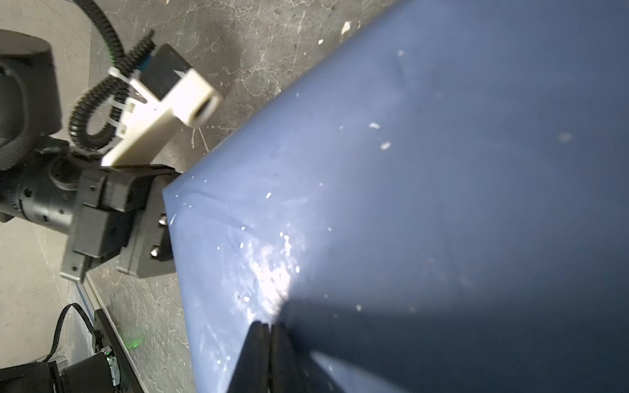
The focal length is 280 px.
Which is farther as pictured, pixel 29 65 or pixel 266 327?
pixel 29 65

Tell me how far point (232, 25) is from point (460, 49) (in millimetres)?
193

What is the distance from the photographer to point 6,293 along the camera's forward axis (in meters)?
0.489

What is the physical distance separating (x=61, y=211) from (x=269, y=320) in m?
0.173

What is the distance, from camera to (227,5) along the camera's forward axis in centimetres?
20.2

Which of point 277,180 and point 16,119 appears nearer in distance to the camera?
point 277,180

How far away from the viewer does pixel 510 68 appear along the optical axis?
57 mm

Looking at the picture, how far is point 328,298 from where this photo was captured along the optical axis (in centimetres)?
7.9

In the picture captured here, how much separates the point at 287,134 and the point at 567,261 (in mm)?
66

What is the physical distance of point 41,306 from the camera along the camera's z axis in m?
0.549

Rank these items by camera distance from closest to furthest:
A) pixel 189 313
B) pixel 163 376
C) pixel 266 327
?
pixel 266 327, pixel 189 313, pixel 163 376

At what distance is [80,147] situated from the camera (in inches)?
6.70

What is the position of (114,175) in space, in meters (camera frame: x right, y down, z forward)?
(-0.125, -0.012, 0.157)

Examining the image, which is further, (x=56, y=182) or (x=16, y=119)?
(x=56, y=182)

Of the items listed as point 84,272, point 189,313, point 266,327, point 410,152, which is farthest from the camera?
point 84,272

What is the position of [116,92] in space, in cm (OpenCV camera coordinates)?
(-13.6, -6.7, 16.9)

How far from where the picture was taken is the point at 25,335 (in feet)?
1.771

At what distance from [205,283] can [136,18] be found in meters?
0.339

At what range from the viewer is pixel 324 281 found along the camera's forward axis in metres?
0.079

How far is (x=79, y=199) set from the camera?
148 mm

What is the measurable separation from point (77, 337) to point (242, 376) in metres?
0.688

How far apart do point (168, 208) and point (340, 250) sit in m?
0.096

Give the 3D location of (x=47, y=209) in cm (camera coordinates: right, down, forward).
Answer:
(-18.0, 0.9, 16.3)
